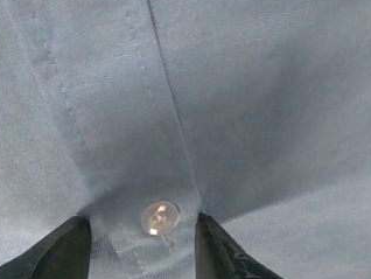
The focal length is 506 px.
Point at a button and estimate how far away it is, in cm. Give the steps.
Location: (160, 216)
Endpoints: (146, 231), (174, 204)
Apparent size = sqrt((174 - 146)^2 + (231 - 204)^2) = 39 px
Physical size ≈ 1.1 cm
Depth = focal length * physical size / apparent size = 506 * 1.1 / 39 = 14.3 cm
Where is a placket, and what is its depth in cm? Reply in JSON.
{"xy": [143, 266], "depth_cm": 14.1}
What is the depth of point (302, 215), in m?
0.14
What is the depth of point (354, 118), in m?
0.12
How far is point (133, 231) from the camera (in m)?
0.13
